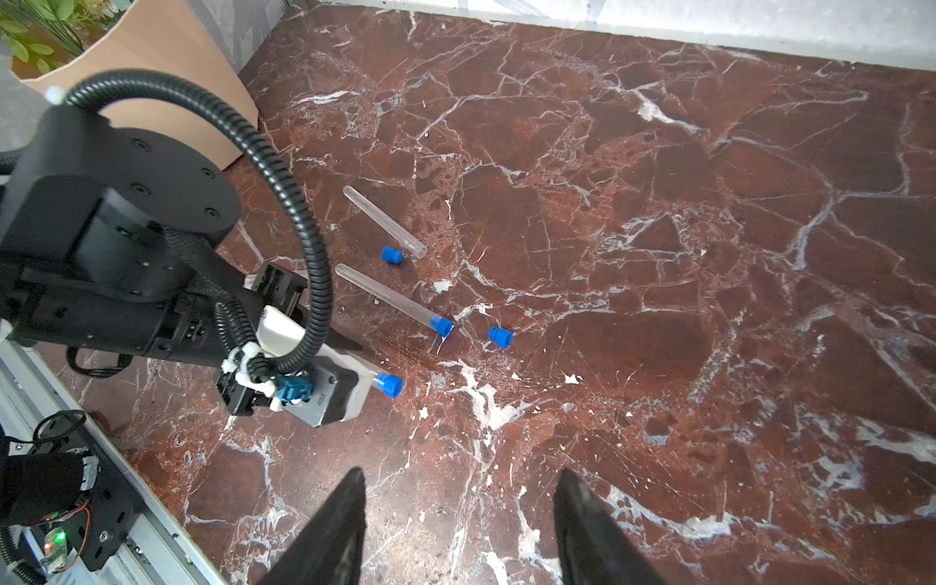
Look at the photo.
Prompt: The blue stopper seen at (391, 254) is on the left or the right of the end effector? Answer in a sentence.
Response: To line up with the blue stopper seen at (391, 254), the gripper must shift left.

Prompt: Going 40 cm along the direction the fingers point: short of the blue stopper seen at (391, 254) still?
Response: No.

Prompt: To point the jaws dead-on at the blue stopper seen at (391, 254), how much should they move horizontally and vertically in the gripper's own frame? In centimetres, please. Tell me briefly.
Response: It's 7.8 cm left and 4.2 cm down.

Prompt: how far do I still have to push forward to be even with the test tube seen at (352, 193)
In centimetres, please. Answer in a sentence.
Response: In the gripper's forward direction, the gap from the tips to the test tube seen at (352, 193) measures 36.9 cm.

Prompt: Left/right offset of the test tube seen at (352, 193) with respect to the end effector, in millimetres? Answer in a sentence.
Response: The arm's lateral step to align the jaws with the test tube seen at (352, 193) is 138 mm left.

